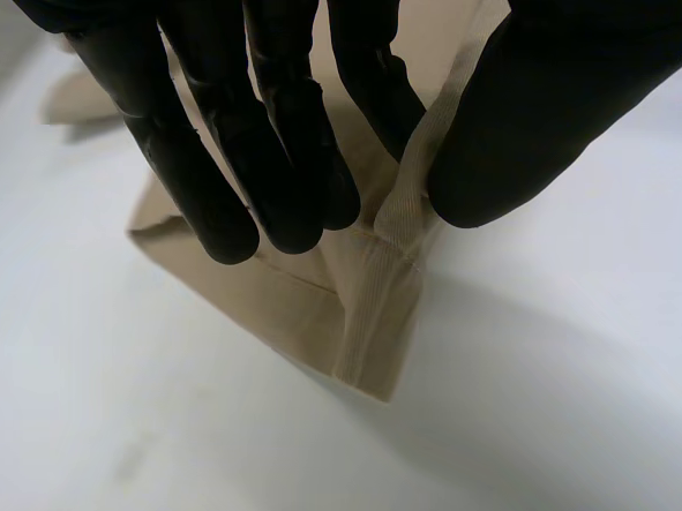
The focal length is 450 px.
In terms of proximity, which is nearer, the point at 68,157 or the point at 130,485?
the point at 130,485

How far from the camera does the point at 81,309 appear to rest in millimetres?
298

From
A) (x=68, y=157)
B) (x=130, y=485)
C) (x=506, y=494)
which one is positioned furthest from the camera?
(x=68, y=157)

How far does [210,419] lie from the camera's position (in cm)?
21.7

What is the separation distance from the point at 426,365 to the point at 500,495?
54 mm

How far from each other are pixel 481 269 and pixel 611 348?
5.7 centimetres

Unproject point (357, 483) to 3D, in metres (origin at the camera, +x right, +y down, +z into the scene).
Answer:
(0.007, 0.093, 0.182)

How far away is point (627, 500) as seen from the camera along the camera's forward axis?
15.0 cm

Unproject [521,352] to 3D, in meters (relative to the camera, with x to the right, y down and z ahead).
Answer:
(0.071, 0.038, 0.178)

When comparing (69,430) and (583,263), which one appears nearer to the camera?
(583,263)

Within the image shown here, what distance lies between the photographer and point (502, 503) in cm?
16.3

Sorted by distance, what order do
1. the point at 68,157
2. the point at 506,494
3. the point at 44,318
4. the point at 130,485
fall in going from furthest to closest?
1. the point at 68,157
2. the point at 44,318
3. the point at 130,485
4. the point at 506,494

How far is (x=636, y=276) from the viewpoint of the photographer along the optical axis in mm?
176

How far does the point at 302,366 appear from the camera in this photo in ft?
0.689

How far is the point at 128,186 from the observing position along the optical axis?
0.339m

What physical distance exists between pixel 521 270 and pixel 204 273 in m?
0.168

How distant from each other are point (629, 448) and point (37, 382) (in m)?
0.321

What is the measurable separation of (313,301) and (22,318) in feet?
0.798

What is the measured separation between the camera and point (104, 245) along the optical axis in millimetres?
319

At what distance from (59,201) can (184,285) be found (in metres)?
0.199

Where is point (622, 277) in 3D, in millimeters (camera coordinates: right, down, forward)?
(112, 9, 178)

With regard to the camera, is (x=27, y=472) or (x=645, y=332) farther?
(x=27, y=472)

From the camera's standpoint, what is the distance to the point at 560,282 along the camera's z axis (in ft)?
0.604
